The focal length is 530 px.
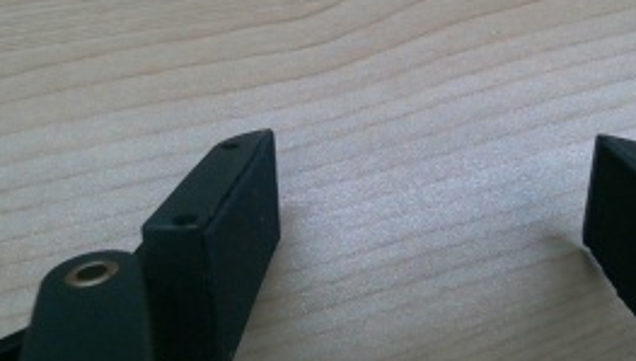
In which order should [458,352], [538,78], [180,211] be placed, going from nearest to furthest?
[180,211] < [458,352] < [538,78]

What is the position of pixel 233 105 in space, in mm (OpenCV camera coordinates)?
(-20, -18, 128)

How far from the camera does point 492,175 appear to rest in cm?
11.4

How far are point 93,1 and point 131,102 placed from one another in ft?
0.120

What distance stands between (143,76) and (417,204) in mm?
74

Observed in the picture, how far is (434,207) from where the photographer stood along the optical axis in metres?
0.112

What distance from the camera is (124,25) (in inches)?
5.53

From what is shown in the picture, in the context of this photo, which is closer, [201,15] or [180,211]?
[180,211]

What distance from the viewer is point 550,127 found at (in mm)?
118

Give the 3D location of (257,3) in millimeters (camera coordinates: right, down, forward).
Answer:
(-16, -48, 141)

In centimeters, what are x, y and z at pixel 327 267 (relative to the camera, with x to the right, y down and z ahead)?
(0.2, 1.8, 10.9)

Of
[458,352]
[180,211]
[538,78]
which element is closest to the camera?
[180,211]

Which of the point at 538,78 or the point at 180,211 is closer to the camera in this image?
the point at 180,211

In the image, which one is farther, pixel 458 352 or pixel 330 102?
pixel 330 102

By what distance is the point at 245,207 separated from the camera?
7.9 cm

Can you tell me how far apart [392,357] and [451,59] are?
7.3 cm

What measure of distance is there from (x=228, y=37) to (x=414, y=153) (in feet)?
0.188

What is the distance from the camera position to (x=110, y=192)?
120mm

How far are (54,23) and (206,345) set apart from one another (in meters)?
0.109

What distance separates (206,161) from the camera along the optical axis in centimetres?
8.4

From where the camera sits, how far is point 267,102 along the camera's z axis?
0.127 m

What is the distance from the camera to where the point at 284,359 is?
102mm

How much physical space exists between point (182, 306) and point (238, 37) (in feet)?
0.277
